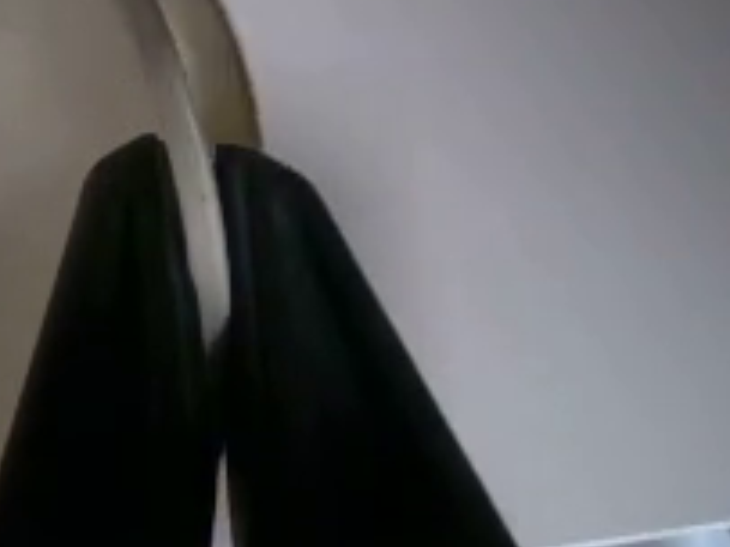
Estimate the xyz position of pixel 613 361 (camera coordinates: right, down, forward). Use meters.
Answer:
(0.041, 0.015, 0.217)

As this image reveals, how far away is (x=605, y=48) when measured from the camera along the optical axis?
0.739 ft

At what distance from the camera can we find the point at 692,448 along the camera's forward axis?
0.706 feet

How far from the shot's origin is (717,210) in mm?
221

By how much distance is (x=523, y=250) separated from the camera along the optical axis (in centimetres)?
21.9

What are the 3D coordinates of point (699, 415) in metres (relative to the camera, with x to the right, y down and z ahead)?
(0.054, 0.024, 0.216)

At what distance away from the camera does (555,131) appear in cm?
22.3

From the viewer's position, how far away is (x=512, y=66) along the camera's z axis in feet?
0.737

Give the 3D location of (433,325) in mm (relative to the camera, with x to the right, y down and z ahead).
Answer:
(11, 9, 217)

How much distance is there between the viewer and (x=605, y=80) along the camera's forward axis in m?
0.224

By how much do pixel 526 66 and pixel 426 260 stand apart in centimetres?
4.0

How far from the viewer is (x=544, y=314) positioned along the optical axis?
0.218 metres

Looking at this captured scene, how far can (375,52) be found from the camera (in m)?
0.225
